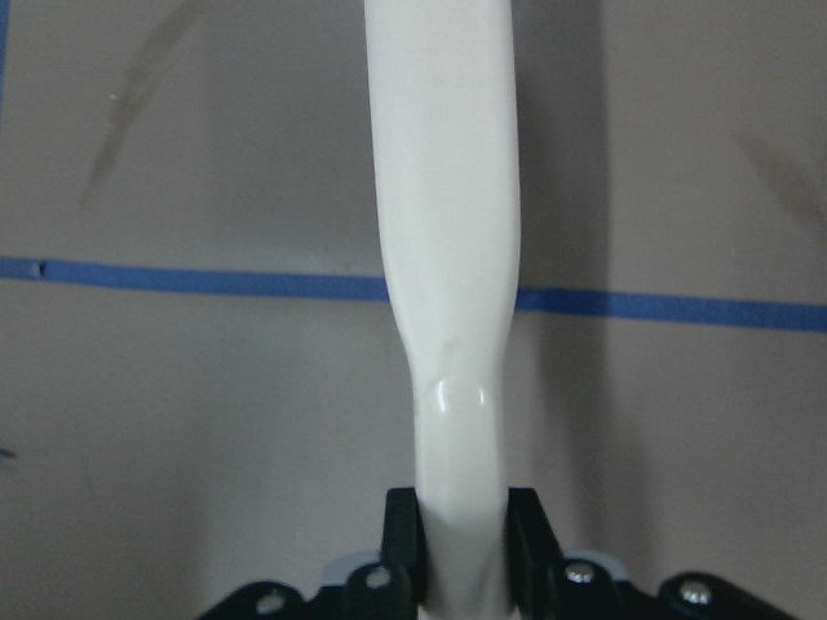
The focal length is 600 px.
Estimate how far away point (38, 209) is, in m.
0.291
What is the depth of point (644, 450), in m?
0.237
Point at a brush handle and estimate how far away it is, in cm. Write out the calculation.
Pixel: (441, 54)
Endpoints: (394, 311), (511, 304)
Size in the image = √((511 - 394)² + (311 - 304)²) = 117 px
Actual size ≈ 3.1 cm
Depth = focal length × actual size / size in the image = 600 × 3.1 / 117 = 15.9 cm
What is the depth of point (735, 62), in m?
0.240
